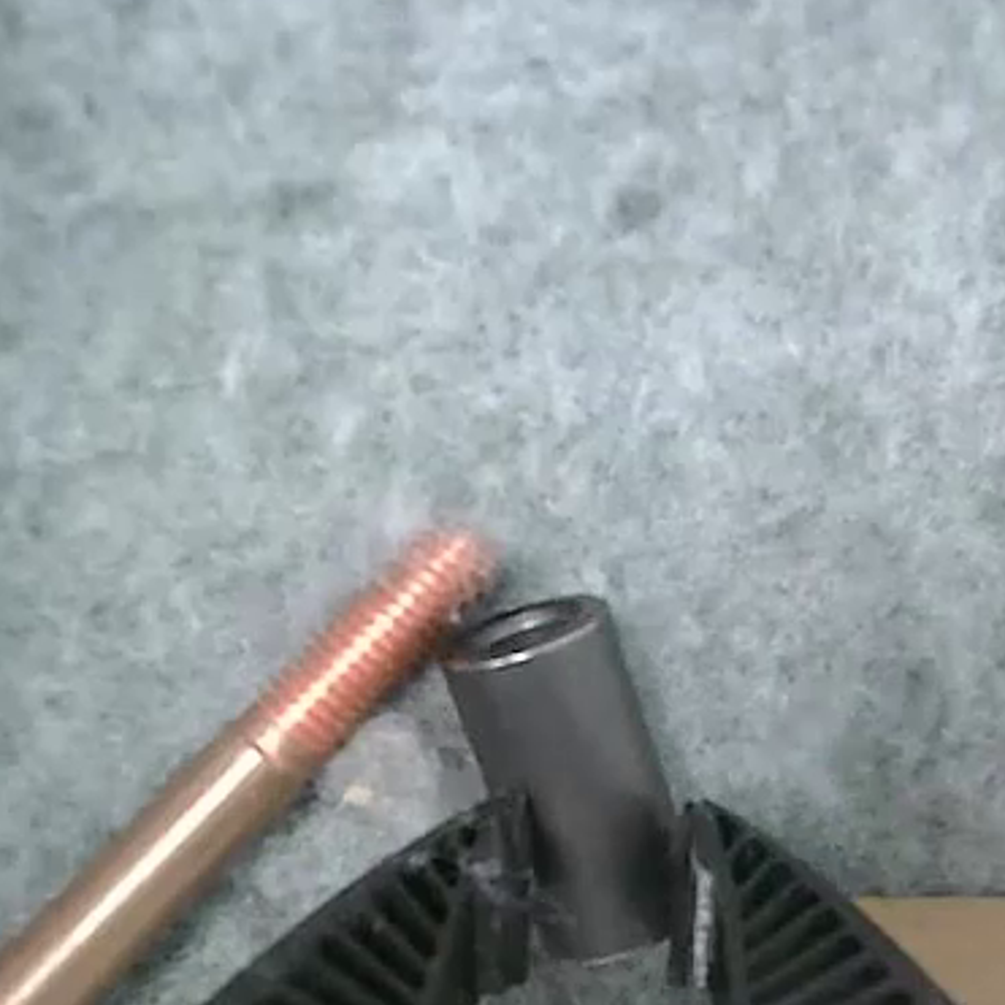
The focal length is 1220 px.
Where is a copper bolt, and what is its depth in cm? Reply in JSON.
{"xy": [190, 843], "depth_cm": 12.0}
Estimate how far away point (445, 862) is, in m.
0.12
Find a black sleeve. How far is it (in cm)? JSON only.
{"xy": [562, 767], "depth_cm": 11.9}
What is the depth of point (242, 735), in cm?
12.2
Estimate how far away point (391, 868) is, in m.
0.11
